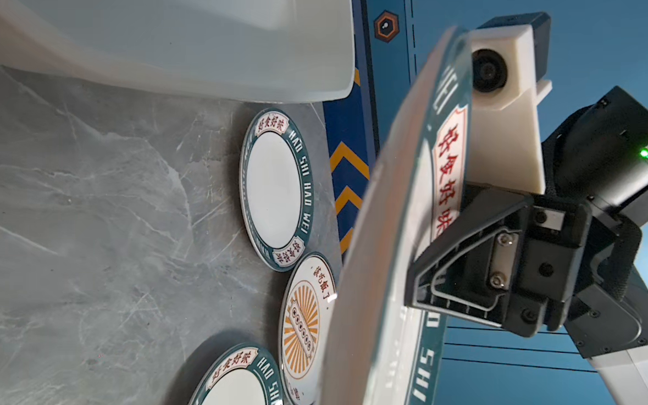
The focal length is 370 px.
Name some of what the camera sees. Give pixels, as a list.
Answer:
- plate (382,246)

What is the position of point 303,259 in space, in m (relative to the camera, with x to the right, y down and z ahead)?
(-0.027, 0.072, 0.487)

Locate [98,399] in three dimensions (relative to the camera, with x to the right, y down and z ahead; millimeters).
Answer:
(-147, 120, 234)

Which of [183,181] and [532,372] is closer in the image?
[183,181]

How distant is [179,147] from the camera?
31.7 centimetres

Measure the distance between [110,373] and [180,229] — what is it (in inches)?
4.39

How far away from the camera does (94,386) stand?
232 mm

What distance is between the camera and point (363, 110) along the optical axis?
70.2cm

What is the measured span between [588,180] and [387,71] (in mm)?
486

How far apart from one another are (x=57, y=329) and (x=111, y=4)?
20.2 cm

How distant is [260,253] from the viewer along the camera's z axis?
393 mm

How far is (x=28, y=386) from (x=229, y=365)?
17.0 cm

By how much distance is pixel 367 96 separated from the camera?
0.694 meters

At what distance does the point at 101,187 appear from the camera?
24.8 cm

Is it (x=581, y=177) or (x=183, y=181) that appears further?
(x=183, y=181)

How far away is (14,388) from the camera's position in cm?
19.1

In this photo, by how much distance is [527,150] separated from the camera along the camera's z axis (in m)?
0.190

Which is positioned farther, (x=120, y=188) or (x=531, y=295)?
(x=120, y=188)
